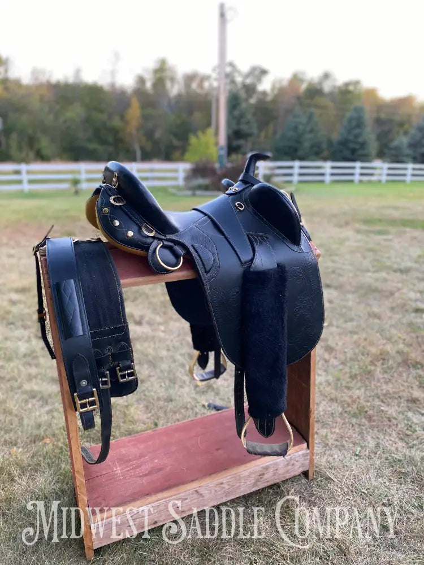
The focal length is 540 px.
From the viewpoint of this photo, the leather strap at <40, 295> is 1.41 meters away.
Measured end to end, the black fleece stirrup cover at <265, 341> is approximately 0.39 meters.
A grasp on the black fleece stirrup cover at <265, 341> requires a jaw opening of about 0.11 meters.
In the real world, the longest dimension of the black leather saddle at <230, 279> is about 0.89 meters.
